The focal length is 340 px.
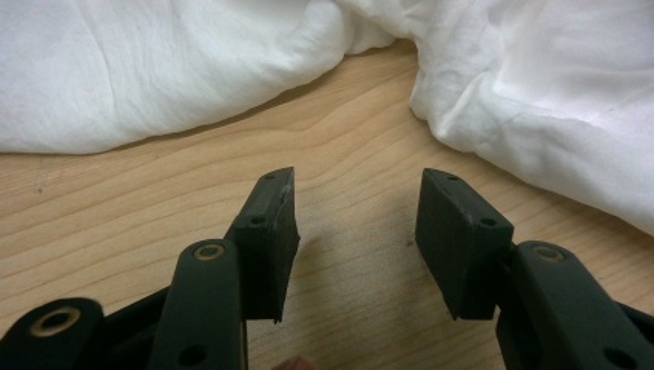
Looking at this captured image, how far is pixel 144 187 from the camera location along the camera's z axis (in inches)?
5.60

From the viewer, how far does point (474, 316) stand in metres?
0.074

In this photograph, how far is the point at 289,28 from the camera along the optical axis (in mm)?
142

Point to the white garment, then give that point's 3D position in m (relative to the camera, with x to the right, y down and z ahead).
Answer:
(153, 70), at (-0.075, -0.050, 0.143)

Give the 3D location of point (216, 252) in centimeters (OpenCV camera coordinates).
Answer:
(-2.3, 1.4, 7.0)

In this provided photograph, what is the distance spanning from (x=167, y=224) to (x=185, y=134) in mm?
45

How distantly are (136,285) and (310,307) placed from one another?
0.065 meters

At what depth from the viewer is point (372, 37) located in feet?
0.507

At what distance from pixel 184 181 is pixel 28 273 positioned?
0.222 feet

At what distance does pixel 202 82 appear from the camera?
14.2 cm

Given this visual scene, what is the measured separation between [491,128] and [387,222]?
0.049m

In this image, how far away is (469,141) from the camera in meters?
0.122

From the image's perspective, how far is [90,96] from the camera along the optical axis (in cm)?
14.7

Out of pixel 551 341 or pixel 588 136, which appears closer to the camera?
pixel 551 341

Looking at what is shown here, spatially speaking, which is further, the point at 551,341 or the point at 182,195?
the point at 182,195

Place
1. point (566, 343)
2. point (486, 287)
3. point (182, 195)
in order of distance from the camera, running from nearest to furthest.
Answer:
point (566, 343), point (486, 287), point (182, 195)

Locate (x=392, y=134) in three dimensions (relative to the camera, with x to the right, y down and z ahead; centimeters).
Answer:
(2.6, -2.0, 13.6)

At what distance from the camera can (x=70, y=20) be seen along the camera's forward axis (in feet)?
0.478
